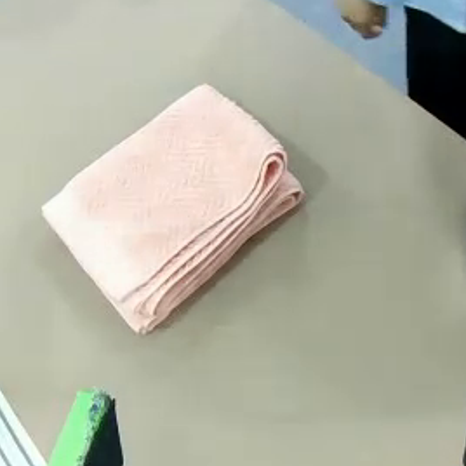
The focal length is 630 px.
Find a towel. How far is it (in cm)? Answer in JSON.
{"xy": [153, 218], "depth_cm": 67.2}
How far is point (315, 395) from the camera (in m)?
0.605
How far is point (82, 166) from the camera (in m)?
0.780
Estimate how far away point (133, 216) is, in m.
0.673
